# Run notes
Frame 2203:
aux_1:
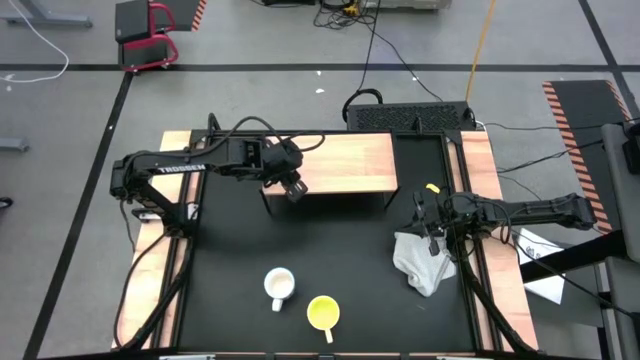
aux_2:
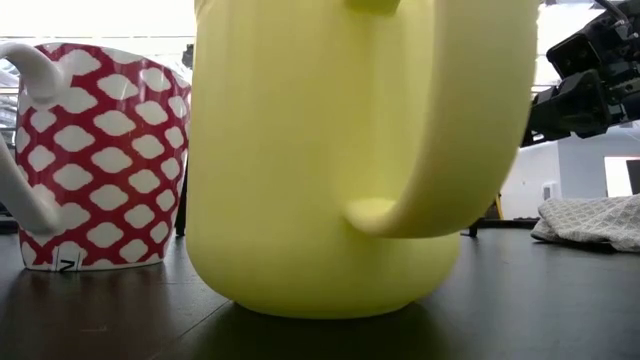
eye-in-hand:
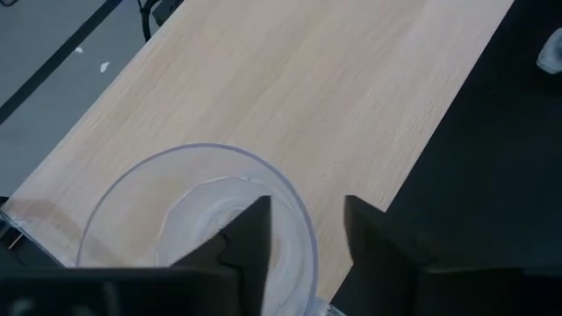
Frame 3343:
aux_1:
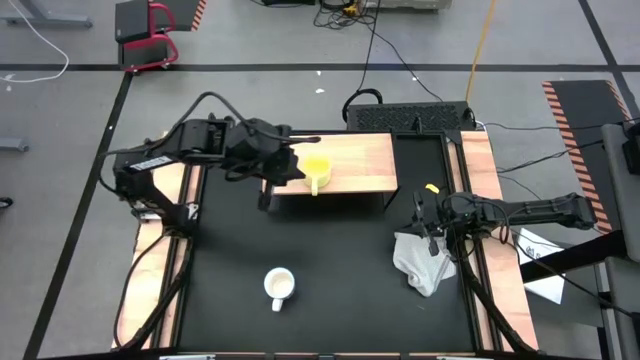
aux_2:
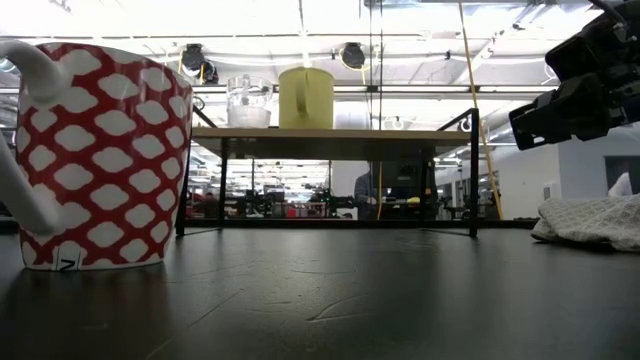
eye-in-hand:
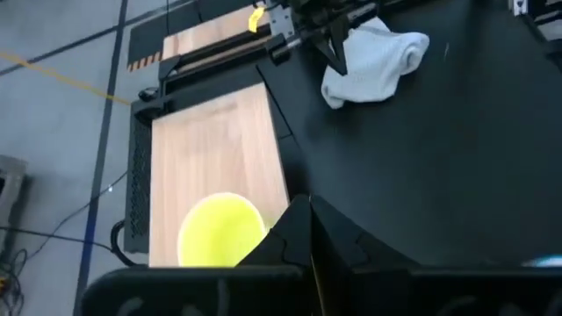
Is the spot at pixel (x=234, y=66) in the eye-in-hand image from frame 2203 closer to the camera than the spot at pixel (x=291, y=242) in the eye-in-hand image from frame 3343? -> No.
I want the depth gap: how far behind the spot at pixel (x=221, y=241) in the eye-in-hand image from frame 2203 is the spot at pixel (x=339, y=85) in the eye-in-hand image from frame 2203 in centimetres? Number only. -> 12.1
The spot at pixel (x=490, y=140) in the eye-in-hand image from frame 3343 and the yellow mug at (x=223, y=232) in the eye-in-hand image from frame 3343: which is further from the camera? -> spot at pixel (x=490, y=140) in the eye-in-hand image from frame 3343
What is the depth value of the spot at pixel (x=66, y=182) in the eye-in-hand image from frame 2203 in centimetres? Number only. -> 18.0
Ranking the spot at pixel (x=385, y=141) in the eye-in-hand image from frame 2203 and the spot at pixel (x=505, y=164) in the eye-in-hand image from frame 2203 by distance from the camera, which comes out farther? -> spot at pixel (x=505, y=164) in the eye-in-hand image from frame 2203
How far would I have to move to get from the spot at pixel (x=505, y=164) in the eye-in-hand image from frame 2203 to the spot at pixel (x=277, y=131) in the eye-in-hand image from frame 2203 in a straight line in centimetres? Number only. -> 28.1
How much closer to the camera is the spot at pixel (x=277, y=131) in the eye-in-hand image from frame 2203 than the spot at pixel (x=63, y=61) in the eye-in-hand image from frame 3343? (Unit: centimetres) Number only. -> 225.4
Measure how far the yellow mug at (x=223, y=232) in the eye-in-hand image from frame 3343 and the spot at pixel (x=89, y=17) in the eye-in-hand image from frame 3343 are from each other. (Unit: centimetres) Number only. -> 317.1
